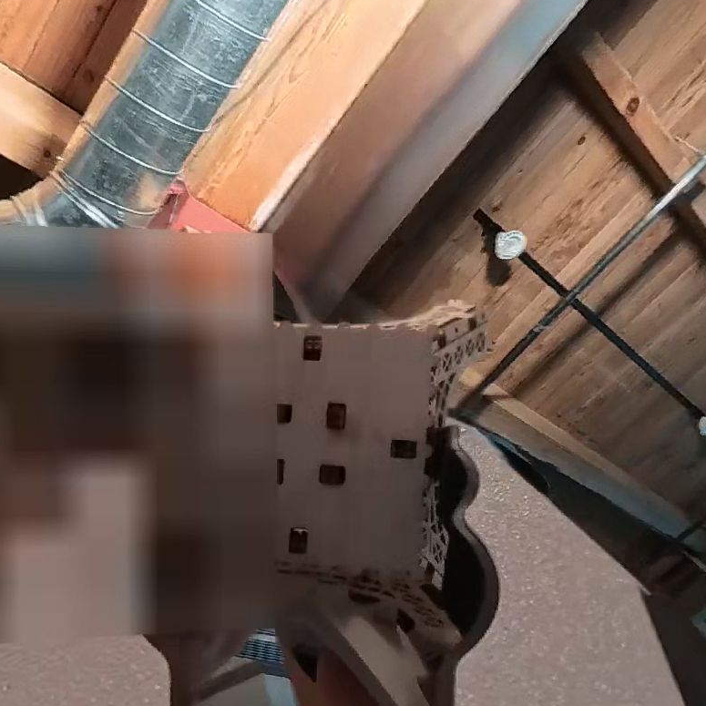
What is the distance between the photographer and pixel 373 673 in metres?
0.162

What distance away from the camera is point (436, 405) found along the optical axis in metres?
0.142

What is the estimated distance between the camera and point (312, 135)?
2239 mm

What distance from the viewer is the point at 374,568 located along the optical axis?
0.129m

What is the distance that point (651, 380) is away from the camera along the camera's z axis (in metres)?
4.416

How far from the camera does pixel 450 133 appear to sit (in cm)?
197.6
